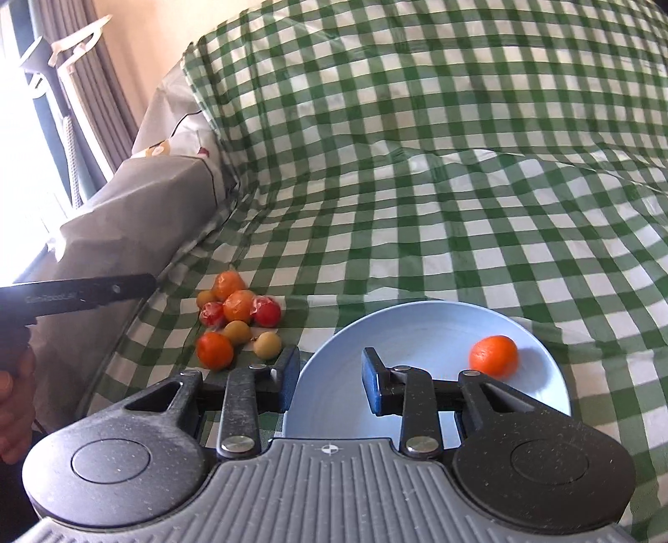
(1) Find the depth of the light blue plate at pixel (418, 334). Reply in plain English.
Solution: The distance from the camera to the light blue plate at pixel (418, 334) is 26.0 centimetres.
(2) Give the depth of the point at (482, 110) relative to the camera. Reply in plain English.
Solution: The point at (482, 110) appears at a camera distance of 46.9 centimetres.
(3) Depth check: which is nearer the camera, the grey-covered armrest at pixel (125, 226) or the checked cloth at pixel (459, 188)? Reply in plain English.
Solution: Between the grey-covered armrest at pixel (125, 226) and the checked cloth at pixel (459, 188), the one more in the foreground is the grey-covered armrest.
(4) Tell me the distance between the camera and the point at (476, 314). Reply in plain English.
Solution: From the lens, the point at (476, 314) is about 24.1 centimetres away.
(5) Quick check: how far is the grey-covered armrest at pixel (125, 226) from the point at (287, 161)? Reply in plain English.
Solution: As the crow flies, the grey-covered armrest at pixel (125, 226) to the point at (287, 161) is 34.2 centimetres.
(6) Tell which is farther away: the point at (287, 161) or the point at (575, 159). Reply in plain English.
Solution: Of the two, the point at (287, 161) and the point at (575, 159), the farther is the point at (287, 161).
